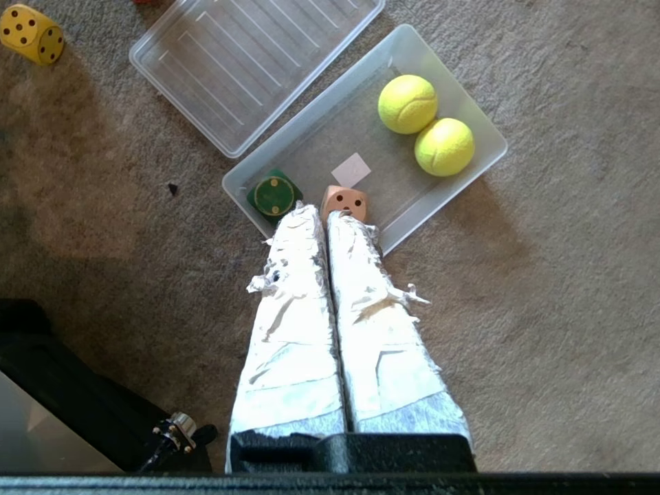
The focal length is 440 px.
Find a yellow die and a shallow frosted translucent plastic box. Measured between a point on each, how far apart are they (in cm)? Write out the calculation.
Yellow die: at (31, 35), depth ≈ 51.3 cm
Shallow frosted translucent plastic box: at (336, 129), depth ≈ 56.0 cm
Offset in the image plane ≈ 37.5 cm
Depth offset = 56.0 - 51.3 = 4.7 cm
Total distance = √(offset in the image plane² + depth offset²) = √(37.5² + 4.7²) = 37.8 cm
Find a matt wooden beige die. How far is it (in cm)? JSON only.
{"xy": [342, 198], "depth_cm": 51.4}
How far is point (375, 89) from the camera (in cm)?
54.9
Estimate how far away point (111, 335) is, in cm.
58.5
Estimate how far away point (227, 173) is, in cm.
56.9
